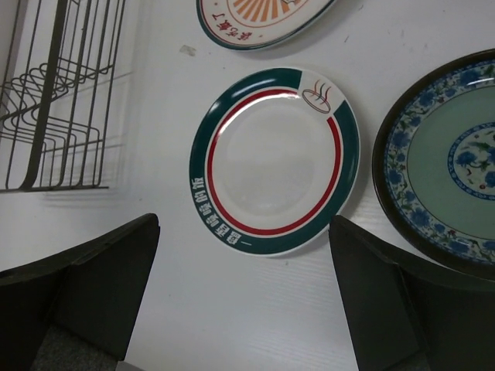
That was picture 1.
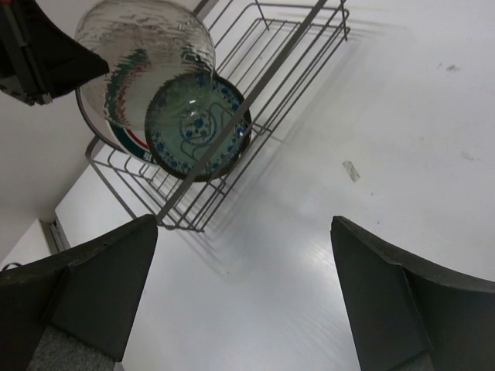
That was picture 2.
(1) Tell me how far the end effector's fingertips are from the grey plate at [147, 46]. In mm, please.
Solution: around 276 mm
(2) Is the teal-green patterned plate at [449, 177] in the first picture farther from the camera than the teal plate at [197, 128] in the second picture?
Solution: nope
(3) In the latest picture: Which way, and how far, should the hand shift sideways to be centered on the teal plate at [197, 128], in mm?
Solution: left 74 mm
